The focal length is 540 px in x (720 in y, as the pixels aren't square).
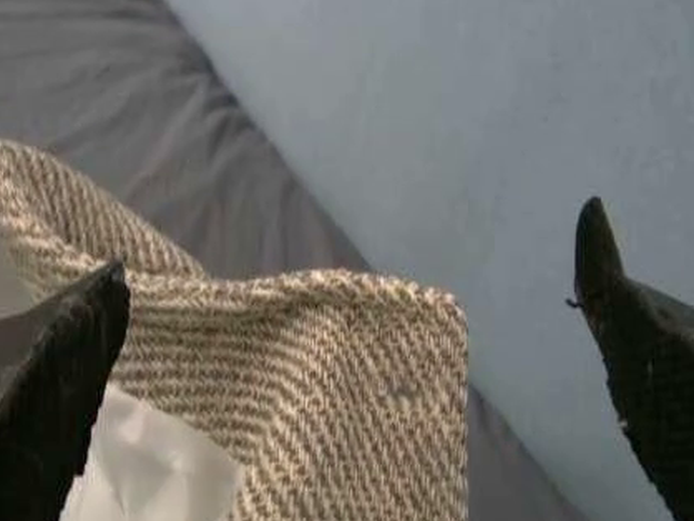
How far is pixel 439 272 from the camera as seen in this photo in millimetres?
500

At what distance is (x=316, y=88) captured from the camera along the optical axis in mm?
586

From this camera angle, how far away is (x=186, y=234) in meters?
0.519

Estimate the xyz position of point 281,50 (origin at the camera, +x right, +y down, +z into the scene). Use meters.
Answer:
(-0.077, -0.182, 0.622)

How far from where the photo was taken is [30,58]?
62.3cm

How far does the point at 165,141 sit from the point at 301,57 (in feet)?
0.558

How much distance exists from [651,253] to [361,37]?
28.8cm

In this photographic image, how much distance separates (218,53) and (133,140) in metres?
0.195

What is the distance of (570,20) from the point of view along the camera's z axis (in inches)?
13.89

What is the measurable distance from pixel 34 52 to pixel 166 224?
0.289 m

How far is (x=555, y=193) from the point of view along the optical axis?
1.276ft

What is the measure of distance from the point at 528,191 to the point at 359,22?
206mm

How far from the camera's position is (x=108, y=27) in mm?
718

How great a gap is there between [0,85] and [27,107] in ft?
0.149

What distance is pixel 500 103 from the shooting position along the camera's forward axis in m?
0.408

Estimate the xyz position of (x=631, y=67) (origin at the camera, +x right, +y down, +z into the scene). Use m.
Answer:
(0.166, -0.085, 0.330)

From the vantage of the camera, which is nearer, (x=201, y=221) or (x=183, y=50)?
(x=201, y=221)

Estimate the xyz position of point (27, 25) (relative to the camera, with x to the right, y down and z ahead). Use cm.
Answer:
(-41.2, -22.8, 66.2)

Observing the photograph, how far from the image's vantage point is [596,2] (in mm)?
337
